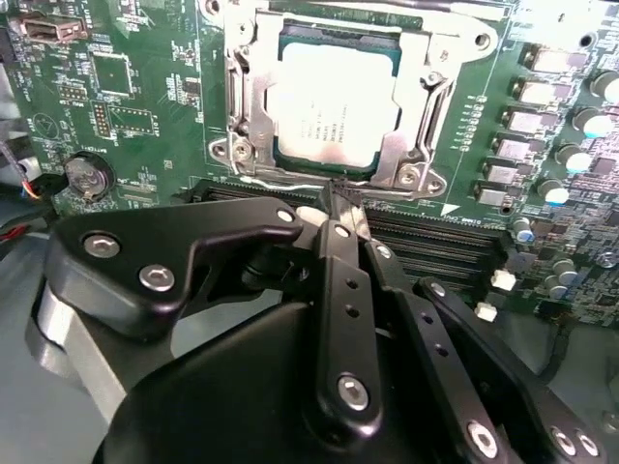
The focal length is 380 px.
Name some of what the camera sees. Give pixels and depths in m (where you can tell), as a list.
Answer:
- coin battery [85, 177]: 0.182 m
- thin wire locking lever [282, 187]
- cpu cover [254, 115]: 0.150 m

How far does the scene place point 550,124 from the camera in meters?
0.14

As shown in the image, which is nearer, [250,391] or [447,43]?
[250,391]

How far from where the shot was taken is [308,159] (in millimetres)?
157

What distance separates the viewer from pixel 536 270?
0.580 ft

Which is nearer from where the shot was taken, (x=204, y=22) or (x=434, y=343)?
(x=434, y=343)

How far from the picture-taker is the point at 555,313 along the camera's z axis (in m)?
0.19

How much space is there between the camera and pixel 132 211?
0.09m

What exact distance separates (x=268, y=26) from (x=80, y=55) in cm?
8.2

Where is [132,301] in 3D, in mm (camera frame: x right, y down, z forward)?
(-31, 13, 68)

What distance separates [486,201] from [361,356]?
4.24 inches

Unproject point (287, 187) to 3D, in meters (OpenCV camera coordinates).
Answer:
(-0.009, -0.018, 0.168)

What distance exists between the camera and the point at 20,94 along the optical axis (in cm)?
16.9

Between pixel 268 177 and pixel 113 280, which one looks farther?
pixel 268 177

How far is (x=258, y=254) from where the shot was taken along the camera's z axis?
11.0cm

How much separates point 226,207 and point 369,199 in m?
0.08

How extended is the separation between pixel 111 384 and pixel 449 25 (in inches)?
5.41

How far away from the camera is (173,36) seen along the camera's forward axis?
14.4 cm
